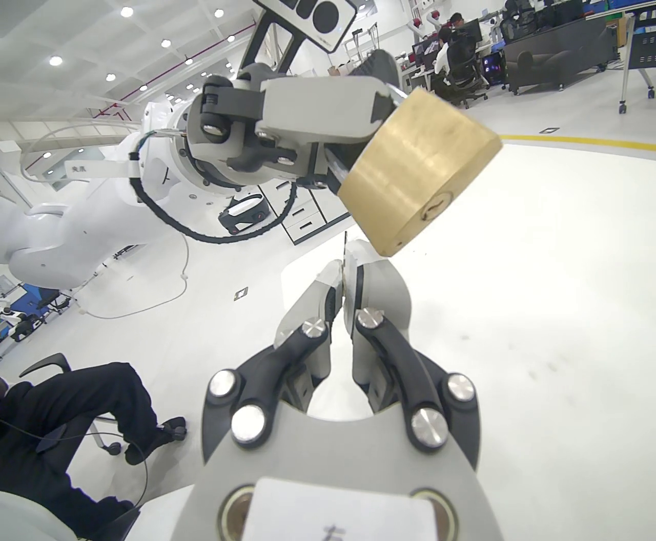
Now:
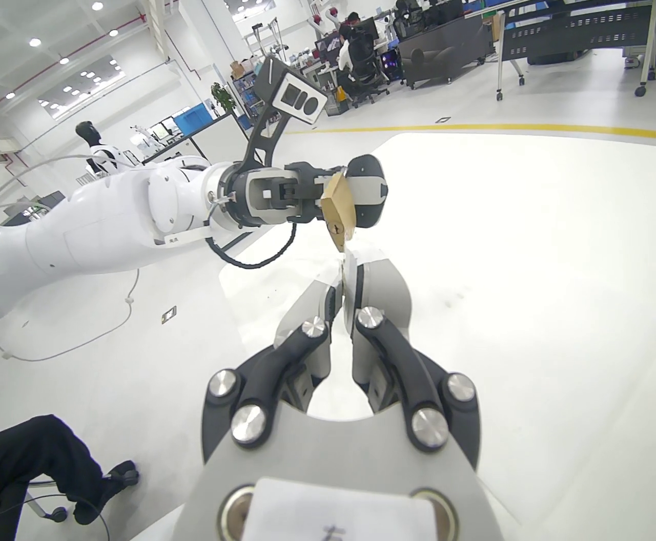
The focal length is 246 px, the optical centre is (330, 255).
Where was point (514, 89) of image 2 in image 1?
[642, 102]
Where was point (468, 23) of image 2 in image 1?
[589, 25]
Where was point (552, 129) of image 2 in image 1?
out of view
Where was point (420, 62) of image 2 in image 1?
[528, 66]
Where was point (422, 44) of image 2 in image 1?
[532, 47]
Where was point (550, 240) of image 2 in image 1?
out of view
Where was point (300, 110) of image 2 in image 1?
moved
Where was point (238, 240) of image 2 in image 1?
[308, 237]
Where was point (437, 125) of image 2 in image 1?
[542, 135]
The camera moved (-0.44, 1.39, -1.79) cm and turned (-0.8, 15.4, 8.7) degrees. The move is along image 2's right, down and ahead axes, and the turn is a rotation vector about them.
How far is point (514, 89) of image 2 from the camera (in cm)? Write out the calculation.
Same point in image 1: (642, 102)
Lens distortion: too large to triangulate
Depth ≈ 220.6 cm
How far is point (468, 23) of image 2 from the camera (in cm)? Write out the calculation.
Same point in image 1: (589, 25)
Lens distortion: too large to triangulate
Depth ≈ 285.3 cm
